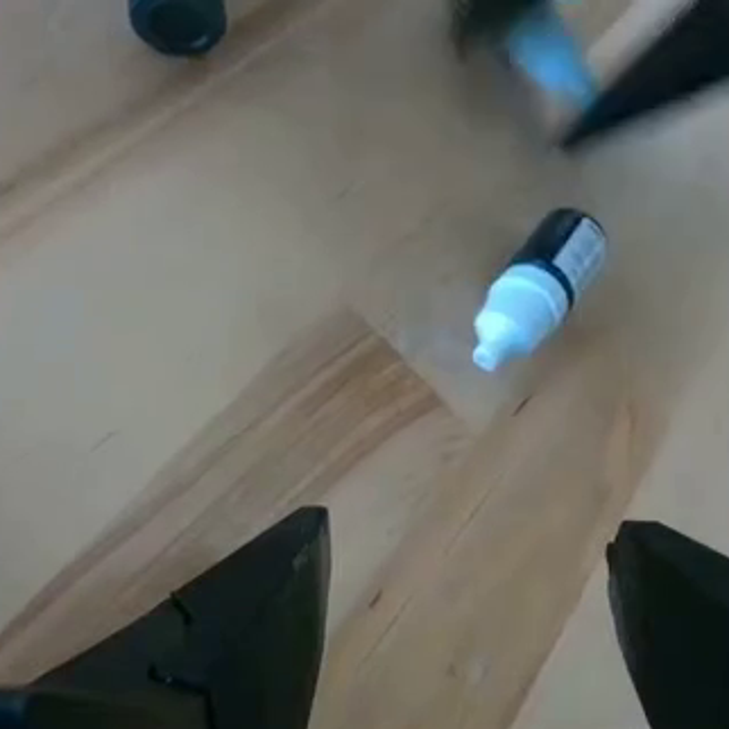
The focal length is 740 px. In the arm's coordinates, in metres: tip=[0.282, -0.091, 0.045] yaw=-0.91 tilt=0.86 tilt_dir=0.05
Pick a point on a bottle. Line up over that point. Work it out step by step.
Bottle: pixel (553, 268)
Where the gripper would land: (336, 571)
Error right in the picture ~ 0.044 m
Error up in the picture ~ 0.071 m
Picture right, in the arm's axes = (cos(yaw), sin(yaw)) = (cos(-0.91), sin(-0.91)) = (0.614, -0.790)
Picture up, in the arm's axes = (-sin(yaw), cos(yaw)) = (0.790, 0.614)
Move = error right * picture right + error up * picture up = 0.044 * (0.614, -0.790) + 0.071 * (0.790, 0.614) = (0.083, 0.009) m
Target = tip + move = (0.282, -0.091) + (0.083, 0.009) = (0.365, -0.082) m
Length of the move = sqrt(0.083**2 + 0.009**2) = 0.083 m
Lined up to begin with (within 0.02 m)? 0.083 >= 0.02, so no
